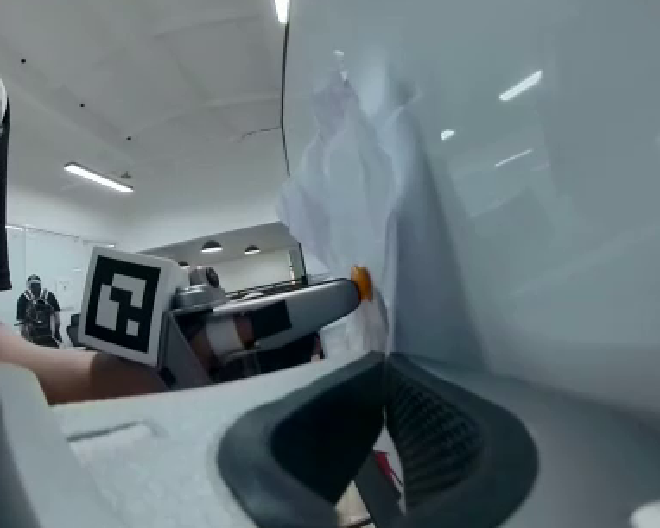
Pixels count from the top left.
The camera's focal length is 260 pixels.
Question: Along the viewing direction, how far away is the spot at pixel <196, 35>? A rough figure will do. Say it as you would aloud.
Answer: two hundred eighteen centimetres

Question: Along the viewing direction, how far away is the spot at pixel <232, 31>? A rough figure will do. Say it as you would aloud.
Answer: two hundred twenty-one centimetres

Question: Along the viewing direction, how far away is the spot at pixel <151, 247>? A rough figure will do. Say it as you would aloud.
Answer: five hundred eighteen centimetres

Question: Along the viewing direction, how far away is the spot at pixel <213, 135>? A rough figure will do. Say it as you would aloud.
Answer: four hundred eleven centimetres

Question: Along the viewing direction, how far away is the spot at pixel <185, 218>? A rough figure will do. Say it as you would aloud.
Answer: four hundred ninety-nine centimetres

